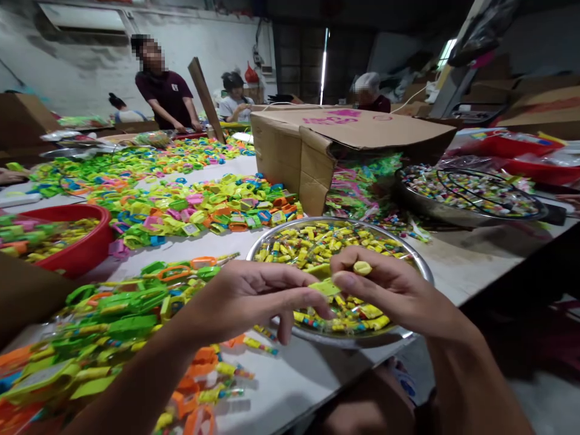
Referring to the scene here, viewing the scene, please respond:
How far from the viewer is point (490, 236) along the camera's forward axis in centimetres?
53.9

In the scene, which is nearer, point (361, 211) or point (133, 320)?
point (133, 320)

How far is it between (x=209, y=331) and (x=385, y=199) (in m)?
0.626

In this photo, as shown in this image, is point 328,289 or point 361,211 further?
point 361,211

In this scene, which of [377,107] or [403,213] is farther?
[377,107]

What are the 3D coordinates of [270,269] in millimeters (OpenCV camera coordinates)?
(-17, 61, 166)

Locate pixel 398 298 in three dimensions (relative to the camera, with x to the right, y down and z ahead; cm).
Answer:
(8.8, 8.7, 15.3)

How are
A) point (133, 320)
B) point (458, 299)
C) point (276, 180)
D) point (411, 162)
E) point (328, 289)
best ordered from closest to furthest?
point (328, 289) < point (133, 320) < point (458, 299) < point (276, 180) < point (411, 162)

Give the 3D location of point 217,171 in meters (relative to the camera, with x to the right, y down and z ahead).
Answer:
(-0.419, -0.354, 1.086)

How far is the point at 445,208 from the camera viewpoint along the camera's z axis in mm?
487

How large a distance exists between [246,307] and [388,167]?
0.761m

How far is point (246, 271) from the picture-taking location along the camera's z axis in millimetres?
161

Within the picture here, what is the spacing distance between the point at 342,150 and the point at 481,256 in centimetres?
56.5

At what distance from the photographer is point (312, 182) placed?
0.538m

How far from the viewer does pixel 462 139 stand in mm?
915

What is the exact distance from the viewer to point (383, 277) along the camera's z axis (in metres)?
0.174

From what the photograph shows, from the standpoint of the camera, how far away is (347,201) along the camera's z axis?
1.904 ft

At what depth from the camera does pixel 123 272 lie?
0.476 metres

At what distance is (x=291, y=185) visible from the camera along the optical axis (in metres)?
0.685

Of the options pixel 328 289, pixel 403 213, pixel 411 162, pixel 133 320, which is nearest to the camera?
pixel 328 289

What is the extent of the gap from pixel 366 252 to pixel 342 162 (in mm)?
594

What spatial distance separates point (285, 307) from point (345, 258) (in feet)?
0.250

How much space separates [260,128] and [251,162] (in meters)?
0.575
